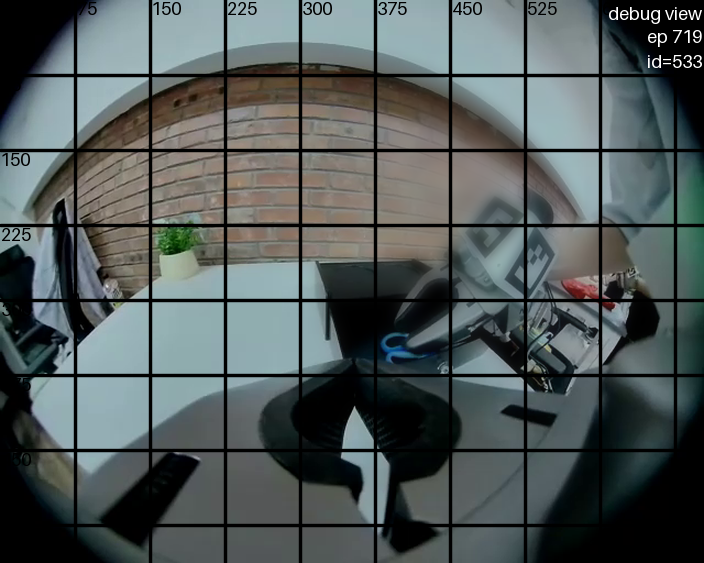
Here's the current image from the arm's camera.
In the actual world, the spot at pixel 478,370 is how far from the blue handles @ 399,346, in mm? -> 137
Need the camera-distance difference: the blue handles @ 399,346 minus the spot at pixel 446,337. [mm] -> 50
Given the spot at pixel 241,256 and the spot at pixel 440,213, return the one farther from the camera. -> spot at pixel 440,213
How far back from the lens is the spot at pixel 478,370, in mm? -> 193
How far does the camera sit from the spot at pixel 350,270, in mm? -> 331
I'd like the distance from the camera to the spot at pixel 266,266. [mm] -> 523
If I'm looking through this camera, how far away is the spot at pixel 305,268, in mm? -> 528
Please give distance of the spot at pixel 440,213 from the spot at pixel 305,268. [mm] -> 591
